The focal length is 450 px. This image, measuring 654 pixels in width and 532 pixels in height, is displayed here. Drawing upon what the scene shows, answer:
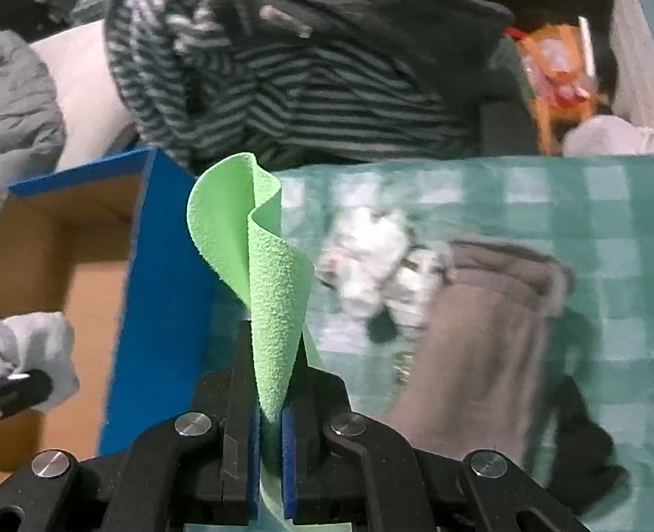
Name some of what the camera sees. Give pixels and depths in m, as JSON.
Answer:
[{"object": "green cloth", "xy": [269, 291], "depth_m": 0.088}]

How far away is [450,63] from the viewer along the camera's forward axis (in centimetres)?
43.2

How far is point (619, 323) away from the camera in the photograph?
0.895 ft

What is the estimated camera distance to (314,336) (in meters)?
0.348

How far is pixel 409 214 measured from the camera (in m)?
0.355

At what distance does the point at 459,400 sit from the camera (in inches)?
9.54

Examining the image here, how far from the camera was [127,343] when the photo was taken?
10.84 inches

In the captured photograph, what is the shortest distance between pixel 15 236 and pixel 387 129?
1.558 ft

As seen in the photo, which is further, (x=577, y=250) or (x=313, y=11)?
(x=313, y=11)

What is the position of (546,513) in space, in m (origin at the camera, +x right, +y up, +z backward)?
(0.038, -0.041, -0.062)

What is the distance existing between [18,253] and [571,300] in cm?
52.2

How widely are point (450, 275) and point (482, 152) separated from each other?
0.653ft

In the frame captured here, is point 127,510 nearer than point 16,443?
Yes

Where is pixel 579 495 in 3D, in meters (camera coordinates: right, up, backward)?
(0.156, -0.140, -0.219)

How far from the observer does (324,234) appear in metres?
0.375

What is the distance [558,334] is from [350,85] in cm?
38.3

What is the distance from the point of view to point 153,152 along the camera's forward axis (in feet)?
1.035
